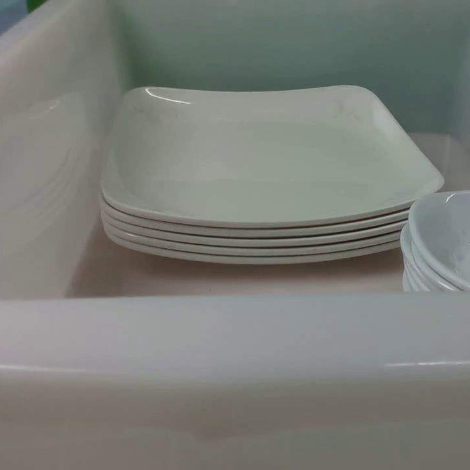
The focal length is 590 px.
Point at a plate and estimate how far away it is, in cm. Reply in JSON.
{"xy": [297, 157], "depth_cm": 46.5}
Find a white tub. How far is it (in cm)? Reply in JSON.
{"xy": [288, 379], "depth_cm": 11.9}
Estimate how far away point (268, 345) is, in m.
0.123
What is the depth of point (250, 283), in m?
0.364
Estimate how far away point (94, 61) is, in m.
0.428
